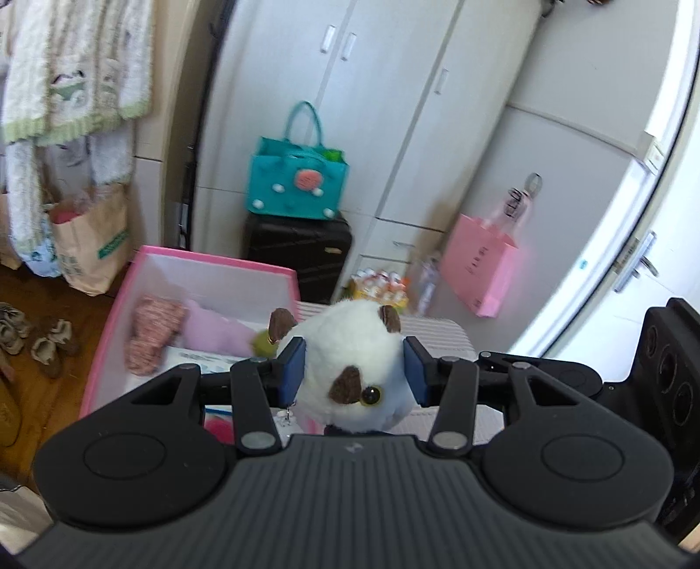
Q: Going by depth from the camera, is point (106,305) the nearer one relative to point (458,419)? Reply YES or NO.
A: NO
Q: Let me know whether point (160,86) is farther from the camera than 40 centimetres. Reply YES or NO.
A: YES
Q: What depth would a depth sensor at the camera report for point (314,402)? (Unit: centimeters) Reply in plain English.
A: From where the picture was taken, point (314,402) is about 13.7 centimetres away.
